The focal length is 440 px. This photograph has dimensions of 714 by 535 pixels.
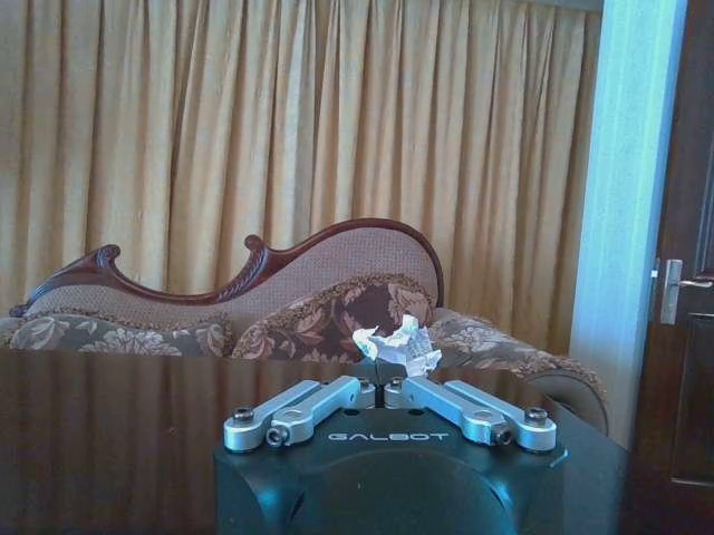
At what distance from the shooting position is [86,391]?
465mm

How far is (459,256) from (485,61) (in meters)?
1.097

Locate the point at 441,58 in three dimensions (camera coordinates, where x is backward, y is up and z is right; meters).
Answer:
(-2.376, 1.158, 0.488)

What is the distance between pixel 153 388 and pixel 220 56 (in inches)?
85.79

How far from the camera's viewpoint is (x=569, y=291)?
256.7 cm

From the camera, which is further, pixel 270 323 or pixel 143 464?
pixel 270 323

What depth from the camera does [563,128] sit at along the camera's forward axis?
2.490 m

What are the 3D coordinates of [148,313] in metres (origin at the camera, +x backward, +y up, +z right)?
(-1.658, -0.168, -0.774)

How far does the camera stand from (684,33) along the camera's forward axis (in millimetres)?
1566

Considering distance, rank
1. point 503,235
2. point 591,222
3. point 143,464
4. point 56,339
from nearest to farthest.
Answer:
point 143,464 < point 56,339 < point 591,222 < point 503,235

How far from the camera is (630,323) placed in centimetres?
173.2

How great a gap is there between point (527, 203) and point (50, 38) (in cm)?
261.1

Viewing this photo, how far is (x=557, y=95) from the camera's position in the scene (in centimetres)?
250.3

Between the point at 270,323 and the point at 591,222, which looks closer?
the point at 270,323

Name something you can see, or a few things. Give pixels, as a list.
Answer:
- white crumpled scrap (396, 344)

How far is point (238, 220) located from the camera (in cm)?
229.5

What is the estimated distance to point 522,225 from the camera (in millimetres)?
2495

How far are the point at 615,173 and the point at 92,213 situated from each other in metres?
2.491
